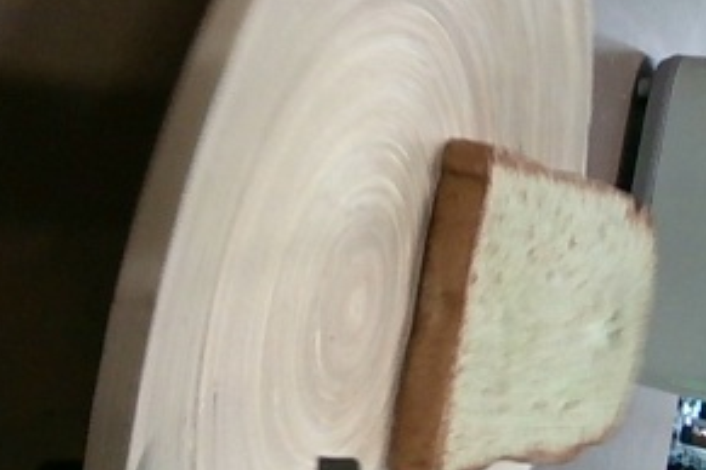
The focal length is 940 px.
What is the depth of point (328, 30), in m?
0.208
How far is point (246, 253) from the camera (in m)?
0.192
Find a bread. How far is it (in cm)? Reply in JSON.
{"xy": [537, 255], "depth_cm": 32.0}
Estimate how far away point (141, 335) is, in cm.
12.9
